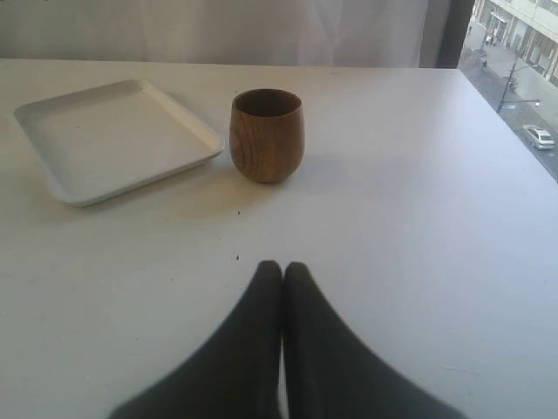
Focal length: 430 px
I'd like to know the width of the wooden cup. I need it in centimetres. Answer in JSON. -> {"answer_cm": 8}
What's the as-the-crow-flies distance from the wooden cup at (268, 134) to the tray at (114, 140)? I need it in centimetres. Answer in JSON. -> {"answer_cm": 22}
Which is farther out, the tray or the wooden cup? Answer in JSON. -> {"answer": "tray"}
